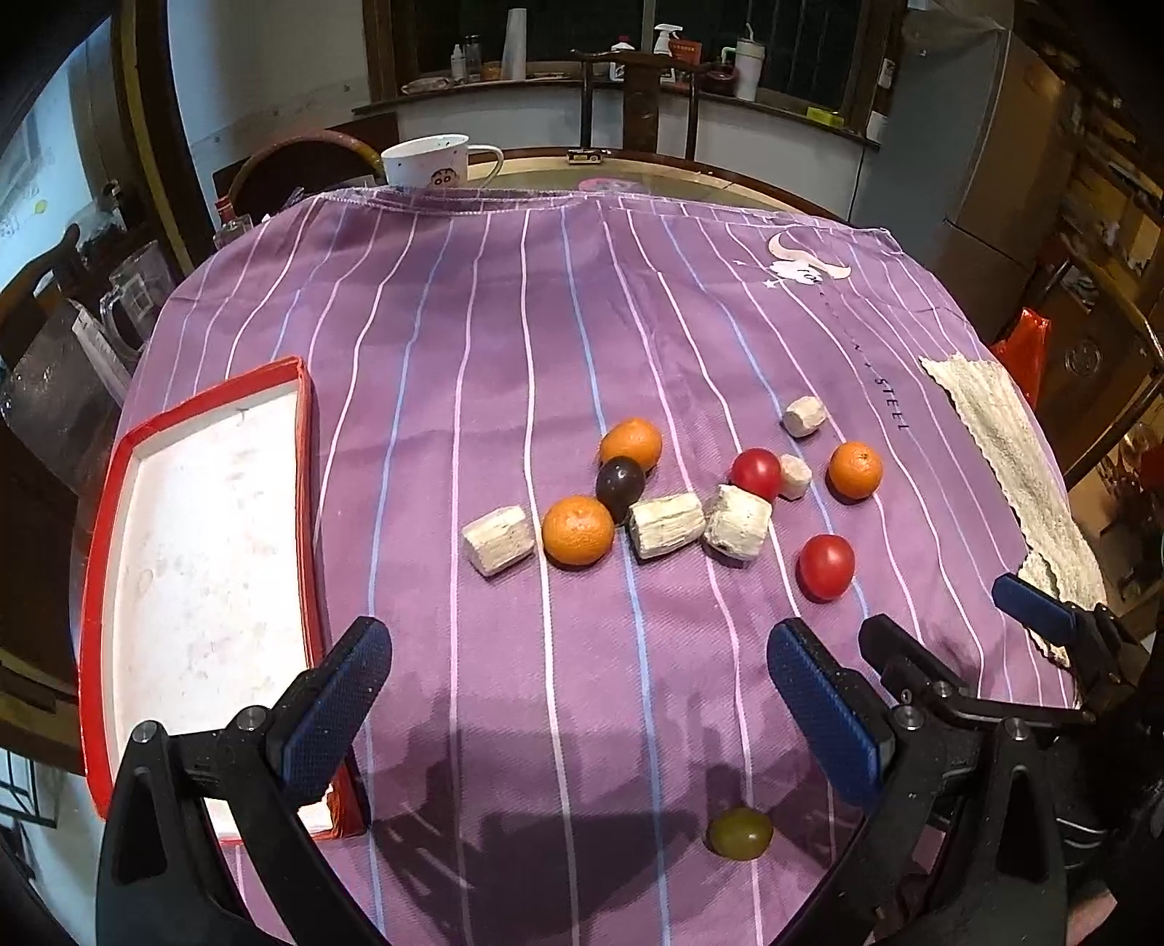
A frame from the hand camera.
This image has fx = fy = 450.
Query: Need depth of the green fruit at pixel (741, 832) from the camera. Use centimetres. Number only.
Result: 13.6
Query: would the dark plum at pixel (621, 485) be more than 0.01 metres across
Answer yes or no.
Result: yes
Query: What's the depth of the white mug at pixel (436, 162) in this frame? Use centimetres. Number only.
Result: 36.2
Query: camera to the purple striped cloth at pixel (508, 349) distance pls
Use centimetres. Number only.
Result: 30.4
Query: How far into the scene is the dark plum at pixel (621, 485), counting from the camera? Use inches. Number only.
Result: 8.4
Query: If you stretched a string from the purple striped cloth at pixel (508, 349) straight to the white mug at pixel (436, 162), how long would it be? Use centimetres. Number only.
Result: 27.3
